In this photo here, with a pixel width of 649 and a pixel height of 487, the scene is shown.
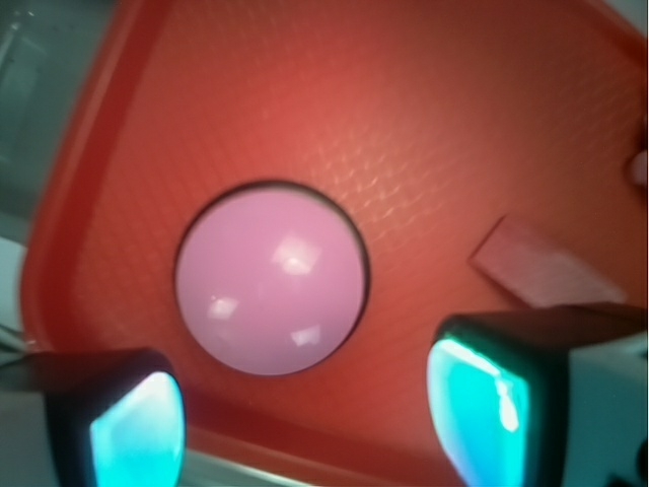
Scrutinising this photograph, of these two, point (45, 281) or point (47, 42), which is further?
point (47, 42)

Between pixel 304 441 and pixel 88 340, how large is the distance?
0.371 feet

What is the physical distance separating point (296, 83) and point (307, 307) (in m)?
0.107

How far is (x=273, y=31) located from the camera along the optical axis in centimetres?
15.9

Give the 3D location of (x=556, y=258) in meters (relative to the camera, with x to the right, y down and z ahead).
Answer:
(0.118, 0.005, 0.152)

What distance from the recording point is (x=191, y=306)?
0.124 meters

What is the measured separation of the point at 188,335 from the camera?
15.6 centimetres

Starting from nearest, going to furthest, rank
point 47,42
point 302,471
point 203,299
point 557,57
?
point 203,299, point 302,471, point 557,57, point 47,42

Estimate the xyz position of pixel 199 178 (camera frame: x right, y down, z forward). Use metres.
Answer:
(-0.051, -0.033, 0.156)

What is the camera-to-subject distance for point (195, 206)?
0.511ft

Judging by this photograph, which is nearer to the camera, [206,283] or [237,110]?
[206,283]

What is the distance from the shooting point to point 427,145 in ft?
0.532

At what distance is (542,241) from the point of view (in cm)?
15.5

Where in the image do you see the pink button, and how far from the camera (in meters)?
[270, 279], 0.124 meters

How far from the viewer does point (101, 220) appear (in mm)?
154

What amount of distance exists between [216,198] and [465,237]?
0.393 feet

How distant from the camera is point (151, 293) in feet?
0.508

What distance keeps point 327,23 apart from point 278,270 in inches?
4.97
